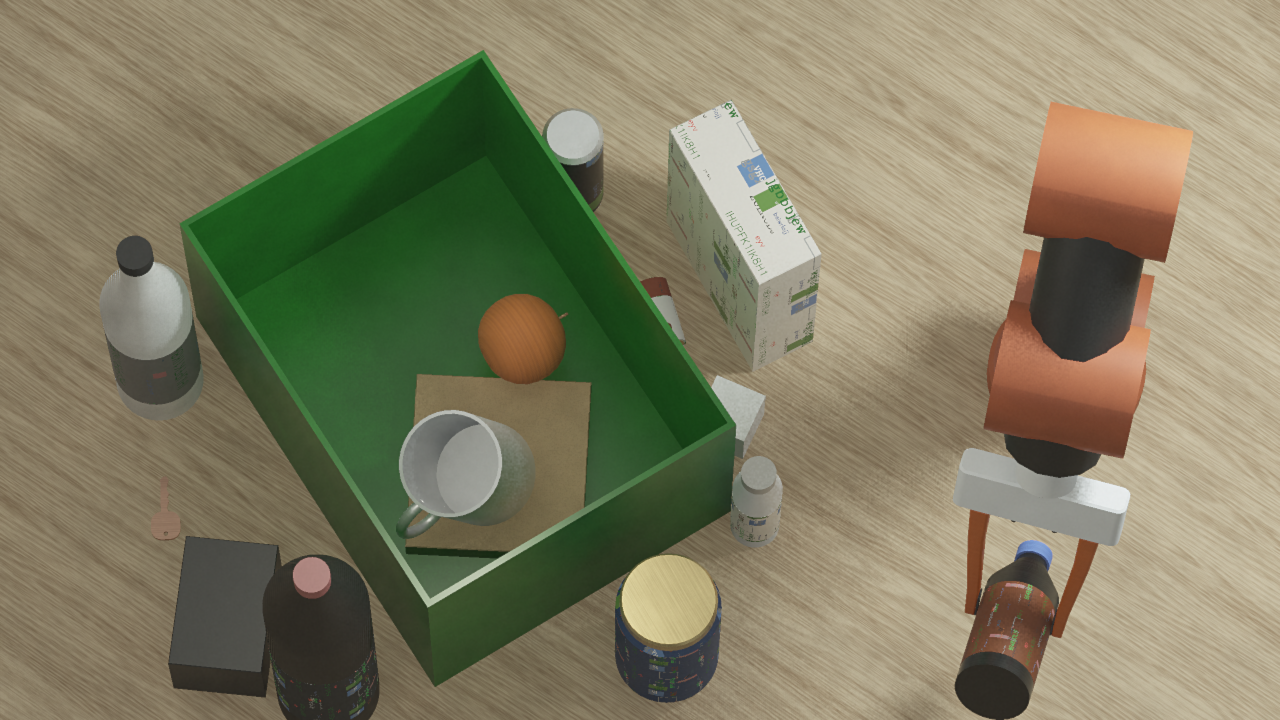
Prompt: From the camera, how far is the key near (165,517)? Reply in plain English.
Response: Depth: 4.99 m.

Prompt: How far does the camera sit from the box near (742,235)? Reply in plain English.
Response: Estimated at 4.87 m.

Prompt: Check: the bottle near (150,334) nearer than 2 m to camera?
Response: nope

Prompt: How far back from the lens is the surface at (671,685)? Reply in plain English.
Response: 4.89 m.

